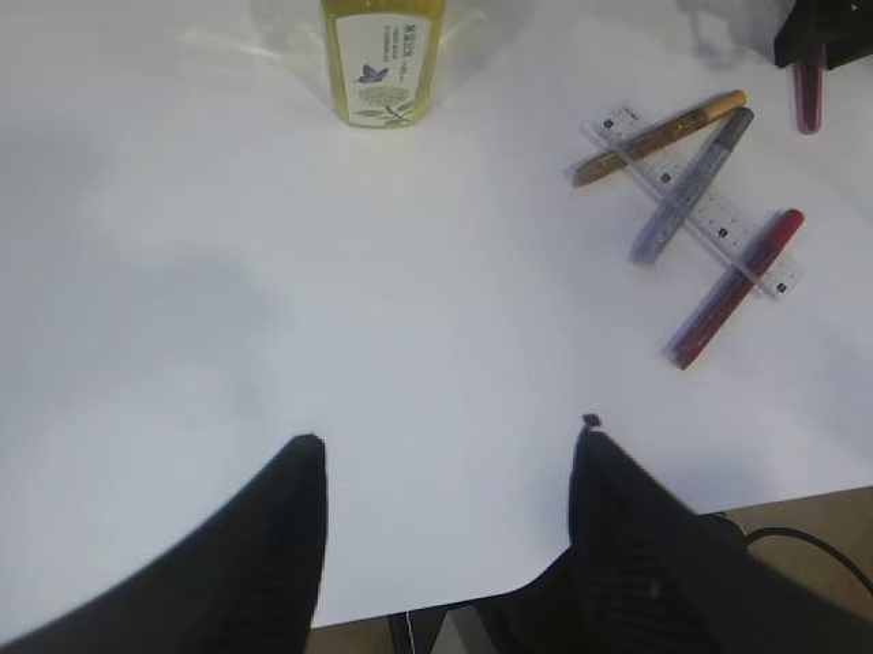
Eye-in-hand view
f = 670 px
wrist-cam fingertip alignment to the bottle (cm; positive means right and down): (-3, -7)
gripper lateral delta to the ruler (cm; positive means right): 18
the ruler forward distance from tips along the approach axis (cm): 33
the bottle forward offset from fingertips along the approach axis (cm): 25
